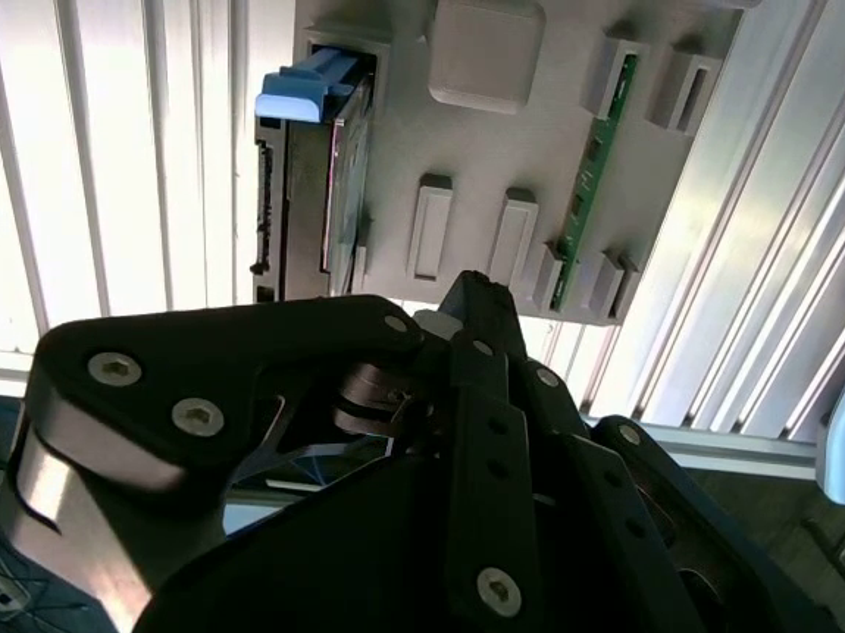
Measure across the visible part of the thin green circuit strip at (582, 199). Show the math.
Physical size ≈ 13.3 cm
Opposite edges: (551, 307), (626, 56)
Size in the image = √((626 − 551)² + (307 − 56)²) = 262 px
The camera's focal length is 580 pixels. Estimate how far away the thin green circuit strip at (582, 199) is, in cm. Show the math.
Distance = focal length × physical size / size in the image = 580 × 13.3 / 262 = 29.4 cm
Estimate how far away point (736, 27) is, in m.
0.28
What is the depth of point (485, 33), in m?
0.15
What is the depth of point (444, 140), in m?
0.30
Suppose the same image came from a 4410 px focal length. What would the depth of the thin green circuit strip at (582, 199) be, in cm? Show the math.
Distance = focal length × physical size / size in the image = 4410 × 13.3 / 262 = 223.9 cm
